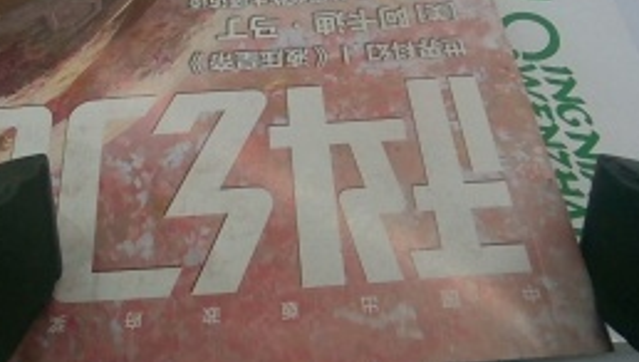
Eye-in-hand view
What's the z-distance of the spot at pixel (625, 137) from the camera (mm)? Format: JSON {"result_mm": 125}
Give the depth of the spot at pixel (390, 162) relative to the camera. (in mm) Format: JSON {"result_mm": 92}
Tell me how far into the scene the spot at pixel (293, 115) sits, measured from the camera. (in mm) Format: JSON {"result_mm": 107}
